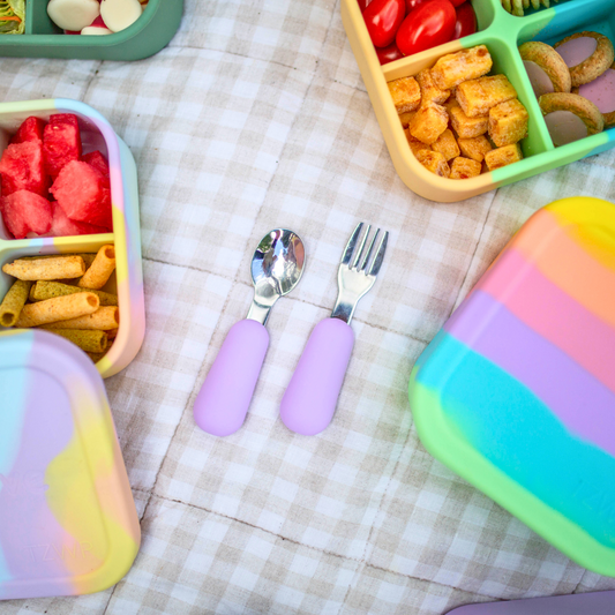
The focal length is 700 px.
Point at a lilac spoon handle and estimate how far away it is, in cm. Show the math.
Pixel: (232, 380)
Edge pixels: (210, 433), (255, 321)
Span in the image = sqrt((255 - 210)**2 + (433 - 321)**2) = 121 px
Real span ~ 7.1 cm
Depth = focal length * real span / span in the image = 700 * 7.1 / 121 = 41.1 cm
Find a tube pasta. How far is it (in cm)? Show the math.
Pixel: (58, 309)
Edge pixels: (15, 323), (98, 300)
Span in the image = sqrt((98 - 15)**2 + (323 - 300)**2) = 86 px
Real span ~ 4.9 cm
Depth = focal length * real span / span in the image = 700 * 4.9 / 86 = 39.9 cm
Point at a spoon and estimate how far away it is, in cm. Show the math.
Pixel: (249, 337)
Edge pixels: (210, 432), (291, 231)
Span in the image = sqrt((291 - 210)**2 + (432 - 231)**2) = 217 px
Real span ~ 12.9 cm
Depth = focal length * real span / span in the image = 700 * 12.9 / 217 = 41.6 cm
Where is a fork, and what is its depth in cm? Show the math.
Pixel: (331, 340)
Edge pixels: (299, 433), (377, 230)
Span in the image = sqrt((377 - 299)**2 + (433 - 230)**2) = 217 px
Real span ~ 12.9 cm
Depth = focal length * real span / span in the image = 700 * 12.9 / 217 = 41.6 cm
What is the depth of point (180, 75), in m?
0.47
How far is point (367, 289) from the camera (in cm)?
43.7
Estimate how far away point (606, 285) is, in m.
0.40
